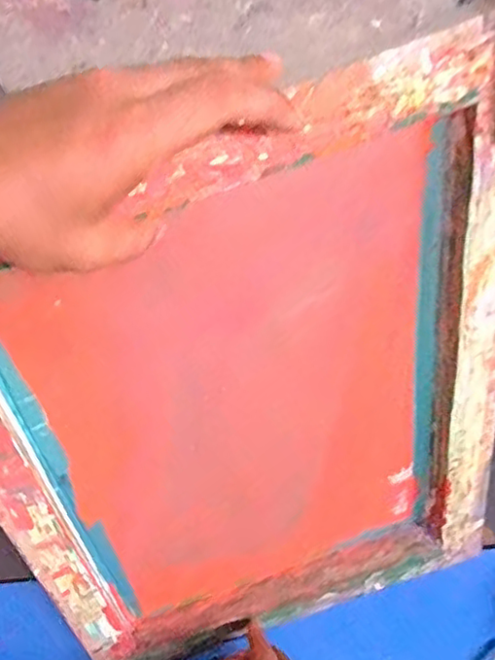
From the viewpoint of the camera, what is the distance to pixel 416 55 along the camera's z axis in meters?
0.336

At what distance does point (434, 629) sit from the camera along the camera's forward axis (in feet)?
2.075

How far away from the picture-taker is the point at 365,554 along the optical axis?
59.0cm

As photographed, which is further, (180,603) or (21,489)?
(180,603)

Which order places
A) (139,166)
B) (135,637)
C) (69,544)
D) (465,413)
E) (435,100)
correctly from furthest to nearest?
(135,637) > (465,413) > (69,544) > (435,100) > (139,166)

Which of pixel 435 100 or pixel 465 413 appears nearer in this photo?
pixel 435 100

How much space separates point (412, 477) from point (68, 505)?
30.1 centimetres

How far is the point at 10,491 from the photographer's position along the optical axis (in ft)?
1.299

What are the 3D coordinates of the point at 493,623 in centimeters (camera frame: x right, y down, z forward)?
(24.1, 29.5, 63.8)

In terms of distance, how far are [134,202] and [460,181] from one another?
201 mm

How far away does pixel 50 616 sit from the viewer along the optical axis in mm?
575

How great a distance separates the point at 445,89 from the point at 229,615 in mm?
458

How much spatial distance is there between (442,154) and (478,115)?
0.125 ft

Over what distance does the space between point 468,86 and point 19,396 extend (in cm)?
30.7

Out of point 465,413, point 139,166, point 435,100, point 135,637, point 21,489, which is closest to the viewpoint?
point 139,166

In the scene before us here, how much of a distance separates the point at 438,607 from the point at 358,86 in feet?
1.733

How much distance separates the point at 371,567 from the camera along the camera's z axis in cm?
58.5

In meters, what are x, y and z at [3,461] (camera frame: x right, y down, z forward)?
(-0.159, 0.085, 0.383)

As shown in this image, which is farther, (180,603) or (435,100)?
(180,603)

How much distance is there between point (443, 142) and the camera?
395 millimetres

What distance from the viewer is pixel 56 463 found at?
1.444 ft

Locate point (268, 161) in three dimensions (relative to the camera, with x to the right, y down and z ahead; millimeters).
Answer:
(8, -84, 338)

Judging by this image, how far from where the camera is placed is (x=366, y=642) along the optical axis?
626 mm
